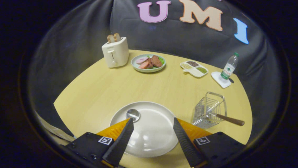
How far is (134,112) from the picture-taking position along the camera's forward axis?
0.836ft

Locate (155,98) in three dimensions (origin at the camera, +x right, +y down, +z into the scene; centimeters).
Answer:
(2.5, 6.2, 31.9)

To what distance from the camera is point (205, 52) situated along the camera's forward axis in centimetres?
50.5

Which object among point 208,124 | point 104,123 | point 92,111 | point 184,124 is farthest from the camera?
point 92,111

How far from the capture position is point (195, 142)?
5.7 cm

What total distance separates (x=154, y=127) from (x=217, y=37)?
0.73m

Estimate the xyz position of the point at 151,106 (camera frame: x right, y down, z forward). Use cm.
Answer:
(0.8, 8.4, 27.6)

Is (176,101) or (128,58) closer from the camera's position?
(176,101)

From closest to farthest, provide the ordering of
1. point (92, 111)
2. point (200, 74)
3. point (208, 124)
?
1. point (208, 124)
2. point (92, 111)
3. point (200, 74)

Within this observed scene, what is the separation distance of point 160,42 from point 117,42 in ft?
1.17

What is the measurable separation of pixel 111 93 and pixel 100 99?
0.196 feet

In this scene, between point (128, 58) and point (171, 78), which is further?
point (128, 58)

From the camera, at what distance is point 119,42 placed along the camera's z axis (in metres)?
0.40

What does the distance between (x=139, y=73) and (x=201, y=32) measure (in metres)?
0.55

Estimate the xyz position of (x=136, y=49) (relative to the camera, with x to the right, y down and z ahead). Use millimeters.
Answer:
(-130, -377, 749)

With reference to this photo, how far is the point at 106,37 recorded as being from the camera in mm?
702

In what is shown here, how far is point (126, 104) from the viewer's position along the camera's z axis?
11.89 inches

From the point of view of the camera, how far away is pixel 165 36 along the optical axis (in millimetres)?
555

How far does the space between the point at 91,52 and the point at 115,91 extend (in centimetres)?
66.1

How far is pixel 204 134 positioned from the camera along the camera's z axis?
7.0 cm

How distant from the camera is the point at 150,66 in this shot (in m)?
0.45

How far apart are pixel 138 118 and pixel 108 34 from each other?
953mm

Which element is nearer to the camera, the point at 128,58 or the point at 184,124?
the point at 184,124
